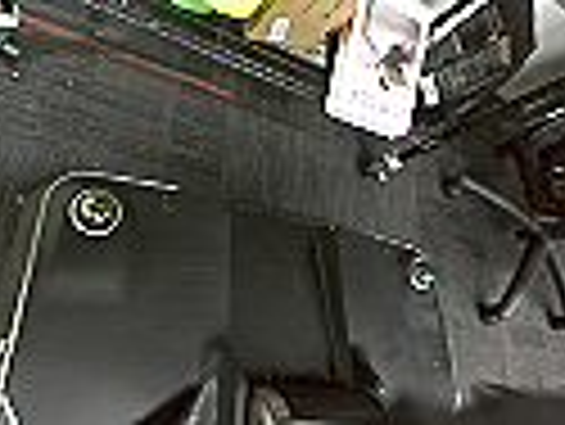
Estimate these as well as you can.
### Along the viewing direction, how far away is the surface at (15, 110)? Give it in centimetres. A rough figure will do. Reply in plain English.
Maybe 69 cm.

### Along the viewing direction, how far away is the white package at (377, 51)? Give it in centimetres. A rough figure will do. Reply in plain English.
Maybe 81 cm.

### Along the viewing direction, how far away is the surface at (517, 61)? Give it in centimetres. A rough figure will do. Reply in plain English.
Maybe 78 cm.

### Along the viewing direction, how far away is the surface at (499, 142)? Give it in centimetres. A rough figure will do. Reply in plain English.
Maybe 162 cm.

